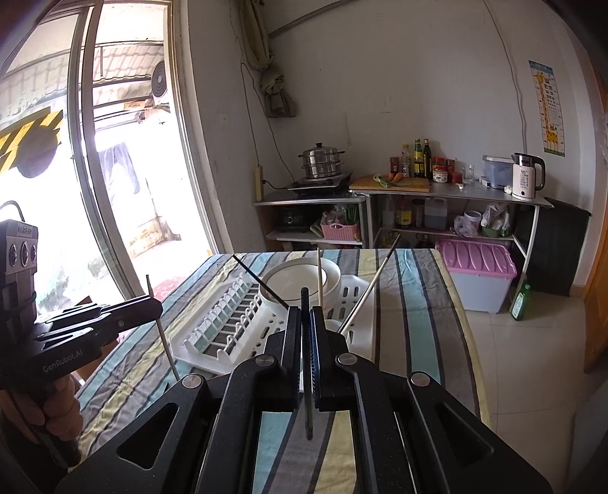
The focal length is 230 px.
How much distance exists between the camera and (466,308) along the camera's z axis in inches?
45.10

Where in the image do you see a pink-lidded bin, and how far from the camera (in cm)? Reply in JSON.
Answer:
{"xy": [479, 266], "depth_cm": 103.3}

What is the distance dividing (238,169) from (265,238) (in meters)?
0.54

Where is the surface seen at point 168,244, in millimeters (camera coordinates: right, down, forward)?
(-2105, -165, 3265)

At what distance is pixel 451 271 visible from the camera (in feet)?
3.60

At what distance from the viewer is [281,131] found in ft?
5.46

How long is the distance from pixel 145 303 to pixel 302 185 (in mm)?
1300

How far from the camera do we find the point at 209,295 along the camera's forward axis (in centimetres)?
55.9

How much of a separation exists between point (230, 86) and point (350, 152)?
0.95 metres

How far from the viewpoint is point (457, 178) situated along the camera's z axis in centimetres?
115.7

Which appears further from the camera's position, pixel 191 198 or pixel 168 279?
pixel 168 279

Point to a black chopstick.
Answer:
[307, 380]

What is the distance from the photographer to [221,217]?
1.33m

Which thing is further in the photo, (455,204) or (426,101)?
(455,204)

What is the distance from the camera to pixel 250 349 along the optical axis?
1.264 ft

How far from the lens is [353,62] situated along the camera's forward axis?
119.0 cm

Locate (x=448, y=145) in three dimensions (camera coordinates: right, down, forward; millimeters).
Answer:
(953, -712, 1179)

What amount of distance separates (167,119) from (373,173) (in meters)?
2.46

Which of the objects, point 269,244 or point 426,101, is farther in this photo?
point 269,244
